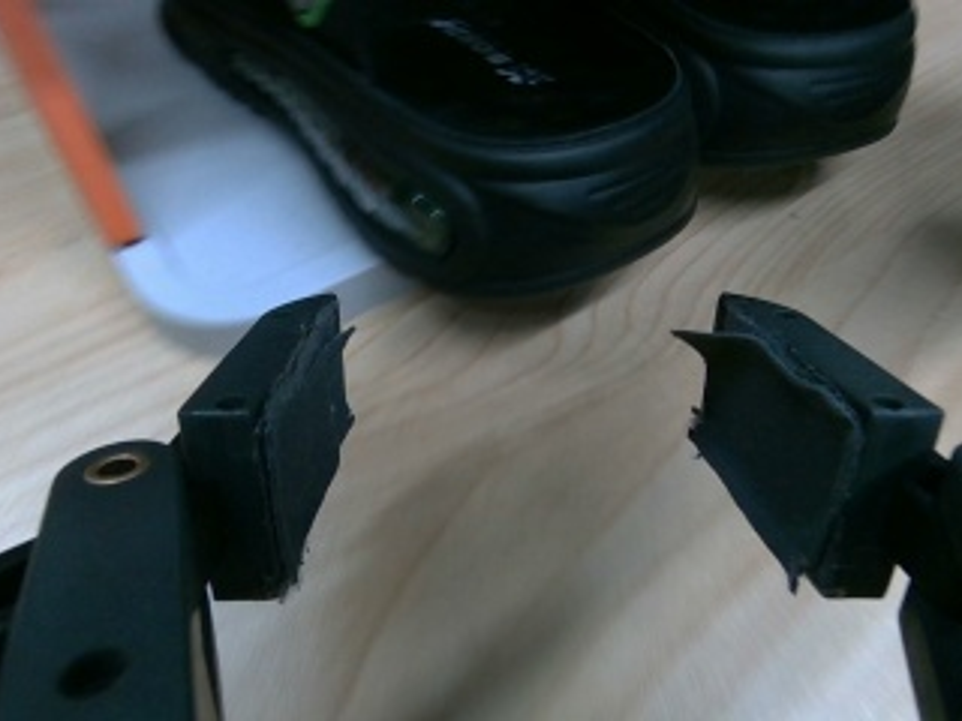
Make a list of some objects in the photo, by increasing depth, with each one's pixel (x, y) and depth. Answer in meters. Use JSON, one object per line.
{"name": "black clog shoe", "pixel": [783, 79], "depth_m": 0.136}
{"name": "white plastic board", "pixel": [238, 223], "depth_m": 0.142}

